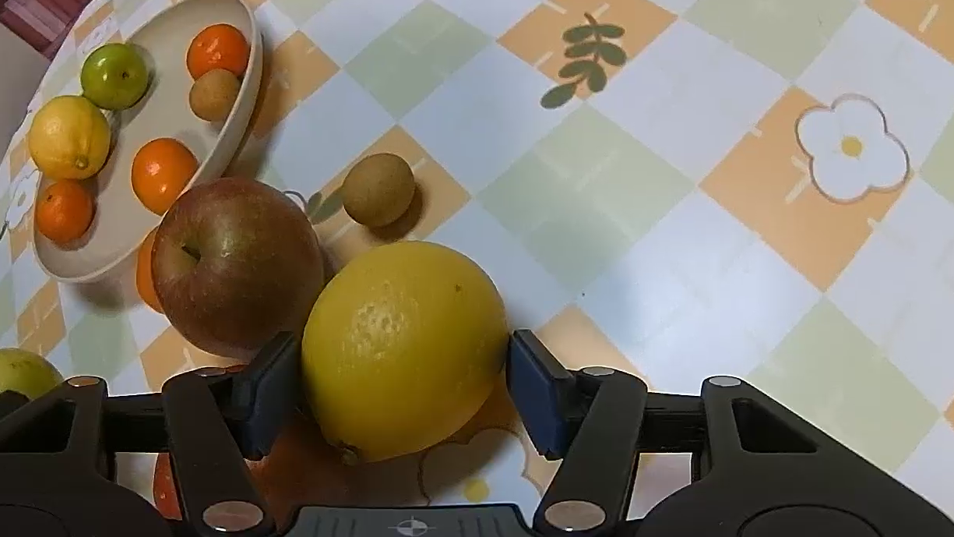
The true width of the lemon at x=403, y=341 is 2 in.
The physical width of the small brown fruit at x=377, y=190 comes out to 1 in.
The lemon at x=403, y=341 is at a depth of 5 in.
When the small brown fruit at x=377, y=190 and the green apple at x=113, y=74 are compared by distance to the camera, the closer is the small brown fruit.
